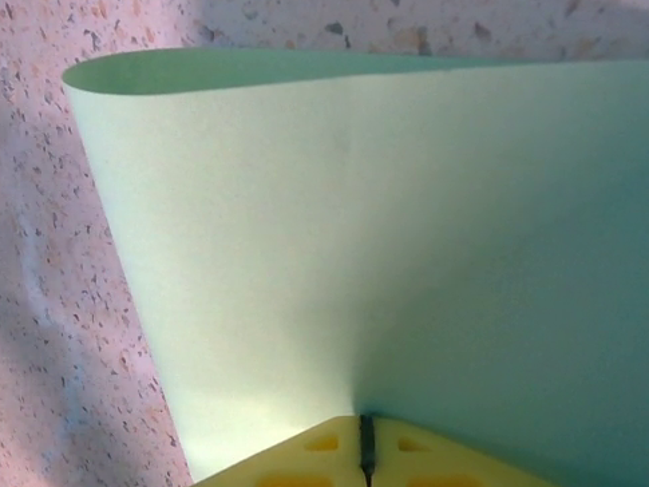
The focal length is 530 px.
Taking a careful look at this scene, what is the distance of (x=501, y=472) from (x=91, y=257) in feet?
0.375

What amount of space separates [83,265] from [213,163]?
0.234 feet

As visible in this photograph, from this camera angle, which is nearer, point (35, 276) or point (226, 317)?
point (226, 317)

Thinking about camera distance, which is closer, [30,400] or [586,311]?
[586,311]

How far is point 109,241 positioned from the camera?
0.133 m

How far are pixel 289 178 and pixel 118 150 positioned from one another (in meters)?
0.042

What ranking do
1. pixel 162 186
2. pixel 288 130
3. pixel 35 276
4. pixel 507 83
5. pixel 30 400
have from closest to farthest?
pixel 507 83 → pixel 288 130 → pixel 162 186 → pixel 35 276 → pixel 30 400

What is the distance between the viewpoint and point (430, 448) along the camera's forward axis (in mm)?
75

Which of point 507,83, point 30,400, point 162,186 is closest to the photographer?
point 507,83

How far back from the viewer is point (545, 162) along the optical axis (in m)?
0.062

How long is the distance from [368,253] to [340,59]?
2.9 centimetres

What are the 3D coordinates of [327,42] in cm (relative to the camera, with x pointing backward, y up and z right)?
(-7.6, 2.9, 0.0)

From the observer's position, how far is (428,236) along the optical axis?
74 mm

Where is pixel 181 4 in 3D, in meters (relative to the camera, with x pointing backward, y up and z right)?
(-0.093, 0.042, -0.025)

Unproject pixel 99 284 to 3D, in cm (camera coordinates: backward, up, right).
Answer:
(-14.2, -1.1, -5.9)

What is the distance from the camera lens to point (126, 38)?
0.105 meters

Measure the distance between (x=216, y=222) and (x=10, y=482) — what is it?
24.2cm

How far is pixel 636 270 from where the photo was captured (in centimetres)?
6.0

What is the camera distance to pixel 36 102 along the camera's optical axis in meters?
0.136

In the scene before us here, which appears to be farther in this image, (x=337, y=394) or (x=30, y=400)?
(x=30, y=400)

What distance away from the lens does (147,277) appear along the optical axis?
116 millimetres

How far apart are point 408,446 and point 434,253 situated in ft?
0.097

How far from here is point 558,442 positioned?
0.072m
